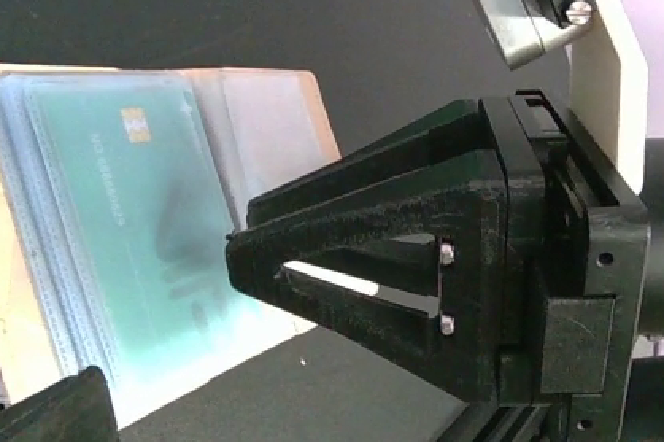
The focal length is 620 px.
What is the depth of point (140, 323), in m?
0.176
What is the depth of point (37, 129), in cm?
16.4
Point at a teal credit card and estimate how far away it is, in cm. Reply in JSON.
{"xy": [121, 135], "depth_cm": 18.4}
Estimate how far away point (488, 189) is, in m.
0.140
